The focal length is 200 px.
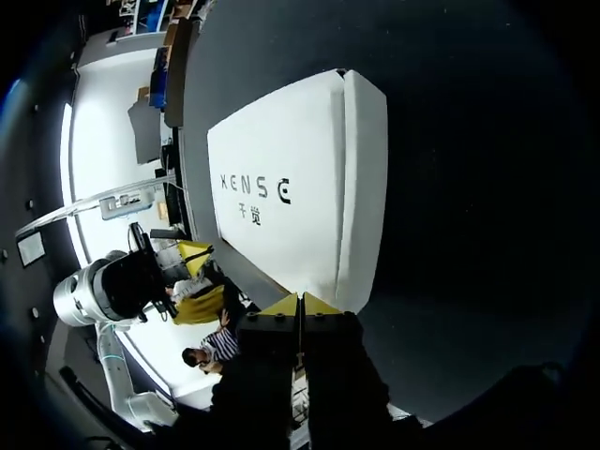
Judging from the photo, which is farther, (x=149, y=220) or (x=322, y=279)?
(x=149, y=220)

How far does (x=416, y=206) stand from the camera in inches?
3.64

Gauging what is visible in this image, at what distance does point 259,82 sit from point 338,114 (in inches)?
6.14

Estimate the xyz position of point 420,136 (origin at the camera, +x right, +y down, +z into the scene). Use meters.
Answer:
(0.060, -0.045, 0.080)

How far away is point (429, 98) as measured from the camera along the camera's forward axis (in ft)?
0.223

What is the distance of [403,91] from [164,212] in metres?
3.528

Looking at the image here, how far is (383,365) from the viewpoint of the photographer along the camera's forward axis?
0.422ft

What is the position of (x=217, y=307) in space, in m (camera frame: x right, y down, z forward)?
(-1.028, 0.988, 2.102)

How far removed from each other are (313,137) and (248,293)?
310 millimetres

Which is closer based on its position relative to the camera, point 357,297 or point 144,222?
point 357,297

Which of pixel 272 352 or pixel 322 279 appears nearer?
pixel 272 352

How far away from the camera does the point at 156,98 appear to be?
1293mm

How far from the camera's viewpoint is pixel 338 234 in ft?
0.282

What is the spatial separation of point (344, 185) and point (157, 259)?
25.0cm

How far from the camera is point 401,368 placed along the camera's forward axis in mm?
115

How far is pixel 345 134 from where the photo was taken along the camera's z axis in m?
0.070

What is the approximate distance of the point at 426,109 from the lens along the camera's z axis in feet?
0.235
